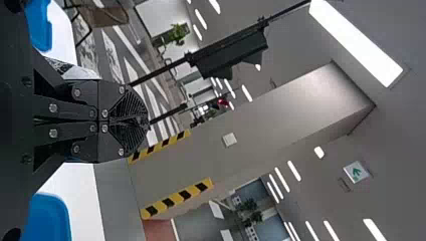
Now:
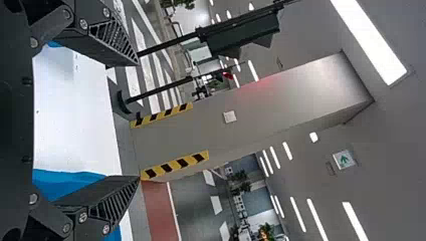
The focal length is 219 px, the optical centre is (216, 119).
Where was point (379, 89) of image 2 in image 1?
[378, 93]
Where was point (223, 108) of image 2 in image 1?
[221, 131]
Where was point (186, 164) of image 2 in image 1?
[189, 195]
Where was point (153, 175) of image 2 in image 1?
[154, 212]
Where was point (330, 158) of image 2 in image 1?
[341, 172]
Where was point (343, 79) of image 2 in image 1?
[339, 88]
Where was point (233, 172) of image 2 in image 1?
[242, 201]
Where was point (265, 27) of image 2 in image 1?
[254, 45]
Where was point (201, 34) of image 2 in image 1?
[190, 58]
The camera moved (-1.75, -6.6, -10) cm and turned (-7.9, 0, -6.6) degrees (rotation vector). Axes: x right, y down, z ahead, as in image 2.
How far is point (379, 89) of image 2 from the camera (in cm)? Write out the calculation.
In image 1: (378, 93)
Lens distortion: small
Corrected for the turn = (378, 93) rotated by (7.9, 0, 6.6) degrees = (385, 81)
Shift in y = 81 − 89 = -8 px, too small to triangulate
Estimated depth ≈ 222.2 cm
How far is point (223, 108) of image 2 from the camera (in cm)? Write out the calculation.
In image 1: (221, 131)
Lens distortion: small
Corrected for the turn = (221, 131) rotated by (7.9, 0, 6.6) degrees = (221, 101)
Shift in y = 101 − 108 = -7 px, too small to triangulate
Estimated depth ≈ 254.9 cm
